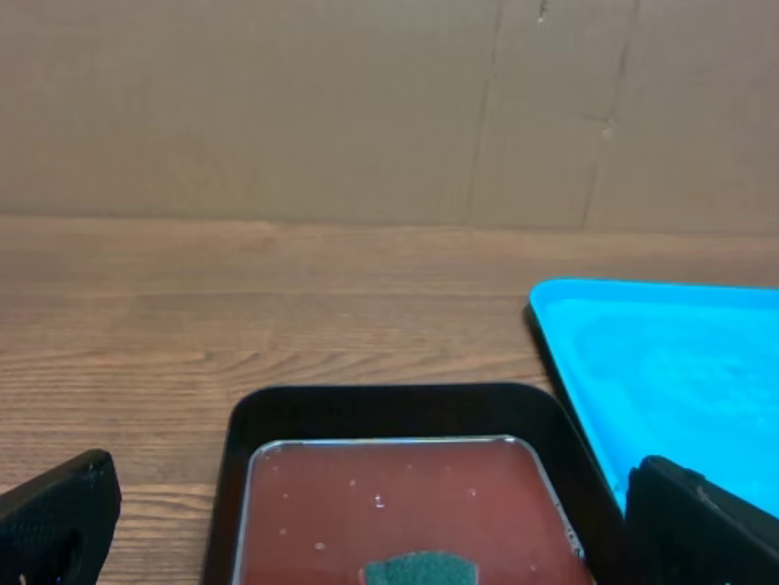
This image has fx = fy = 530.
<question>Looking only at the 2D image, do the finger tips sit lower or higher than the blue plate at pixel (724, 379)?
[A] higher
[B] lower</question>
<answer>B</answer>
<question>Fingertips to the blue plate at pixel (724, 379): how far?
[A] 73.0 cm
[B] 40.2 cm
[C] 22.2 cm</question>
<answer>B</answer>
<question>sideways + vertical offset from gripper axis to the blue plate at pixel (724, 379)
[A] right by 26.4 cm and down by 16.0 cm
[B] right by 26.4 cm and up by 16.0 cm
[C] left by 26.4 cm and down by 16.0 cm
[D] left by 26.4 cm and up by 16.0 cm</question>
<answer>A</answer>
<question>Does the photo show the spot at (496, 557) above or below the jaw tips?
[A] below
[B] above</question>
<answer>A</answer>
